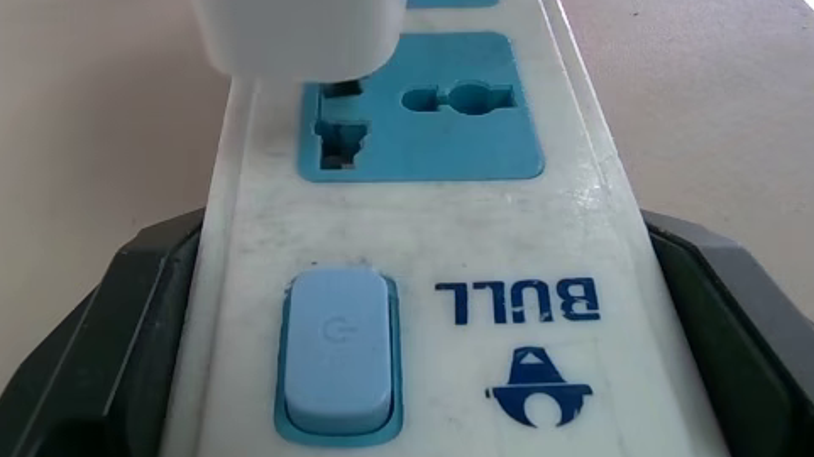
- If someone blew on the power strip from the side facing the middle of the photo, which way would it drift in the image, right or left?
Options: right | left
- right
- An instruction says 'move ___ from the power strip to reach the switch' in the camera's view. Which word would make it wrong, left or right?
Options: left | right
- right
